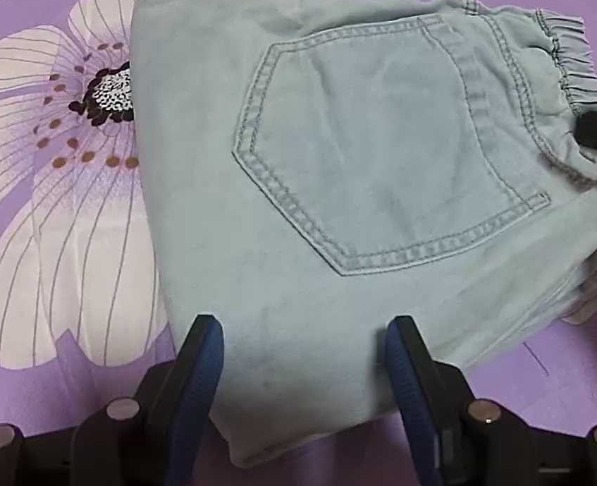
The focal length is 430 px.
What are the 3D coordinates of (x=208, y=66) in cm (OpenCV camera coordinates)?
(-3.7, -7.0, 16.1)

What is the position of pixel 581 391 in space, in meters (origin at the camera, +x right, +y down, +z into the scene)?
(0.115, 0.062, 0.142)

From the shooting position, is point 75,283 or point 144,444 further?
point 75,283

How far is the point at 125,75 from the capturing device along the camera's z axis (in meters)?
0.19

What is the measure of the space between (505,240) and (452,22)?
0.351ft

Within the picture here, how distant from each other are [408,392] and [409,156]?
9.5 centimetres

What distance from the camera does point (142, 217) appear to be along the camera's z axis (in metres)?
0.15

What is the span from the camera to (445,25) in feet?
0.58

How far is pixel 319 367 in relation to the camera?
12.4 cm

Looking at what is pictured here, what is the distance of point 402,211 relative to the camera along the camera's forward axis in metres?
0.15

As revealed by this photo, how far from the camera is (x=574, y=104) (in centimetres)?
17.1

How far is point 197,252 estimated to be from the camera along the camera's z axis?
0.14 meters

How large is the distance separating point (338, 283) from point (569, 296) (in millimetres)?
102

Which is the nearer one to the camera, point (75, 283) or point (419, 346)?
point (419, 346)

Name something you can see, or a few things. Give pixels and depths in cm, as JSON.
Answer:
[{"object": "elastic waistband", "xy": [567, 55], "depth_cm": 17.8}, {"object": "back pocket", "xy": [380, 147], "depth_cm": 15.8}]

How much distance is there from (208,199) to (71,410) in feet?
0.27

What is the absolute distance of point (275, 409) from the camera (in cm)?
11.8

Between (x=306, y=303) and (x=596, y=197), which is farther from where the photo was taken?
(x=596, y=197)
